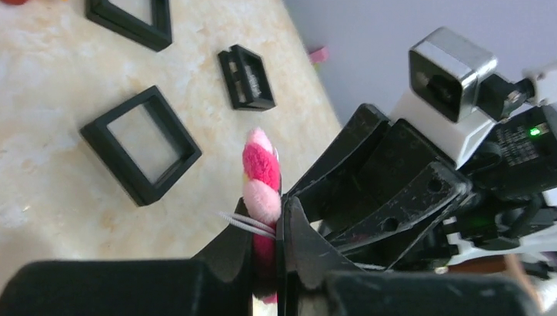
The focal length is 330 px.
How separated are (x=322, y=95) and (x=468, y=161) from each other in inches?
17.04

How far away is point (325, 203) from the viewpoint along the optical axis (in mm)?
247

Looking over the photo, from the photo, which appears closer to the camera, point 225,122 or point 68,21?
point 68,21

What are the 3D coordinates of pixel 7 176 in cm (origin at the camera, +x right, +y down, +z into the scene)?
(-15.1, 1.0, 18.0)

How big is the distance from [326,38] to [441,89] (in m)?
0.526

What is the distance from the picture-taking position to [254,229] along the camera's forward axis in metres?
0.108

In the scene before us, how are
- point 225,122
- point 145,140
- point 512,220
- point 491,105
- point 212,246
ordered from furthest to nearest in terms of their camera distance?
point 225,122
point 512,220
point 145,140
point 491,105
point 212,246

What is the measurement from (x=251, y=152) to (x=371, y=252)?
14.0cm

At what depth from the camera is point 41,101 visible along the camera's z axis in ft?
0.676

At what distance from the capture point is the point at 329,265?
81mm

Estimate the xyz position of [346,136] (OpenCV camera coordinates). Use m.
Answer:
(0.046, -0.014, 0.228)

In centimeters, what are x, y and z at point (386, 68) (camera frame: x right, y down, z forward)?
(21.6, -17.7, 66.8)

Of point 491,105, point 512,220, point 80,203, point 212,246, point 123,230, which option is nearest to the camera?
point 212,246

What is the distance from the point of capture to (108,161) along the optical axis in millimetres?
228

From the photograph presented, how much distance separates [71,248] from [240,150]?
0.204m

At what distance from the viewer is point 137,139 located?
25.9 cm

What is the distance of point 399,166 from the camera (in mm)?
217

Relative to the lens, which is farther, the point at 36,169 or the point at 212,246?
the point at 36,169

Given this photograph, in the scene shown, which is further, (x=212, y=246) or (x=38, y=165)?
(x=38, y=165)

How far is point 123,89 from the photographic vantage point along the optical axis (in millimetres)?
262

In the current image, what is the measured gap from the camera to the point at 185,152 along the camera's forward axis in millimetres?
285

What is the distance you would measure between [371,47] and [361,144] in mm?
497

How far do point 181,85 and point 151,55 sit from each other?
0.122 ft
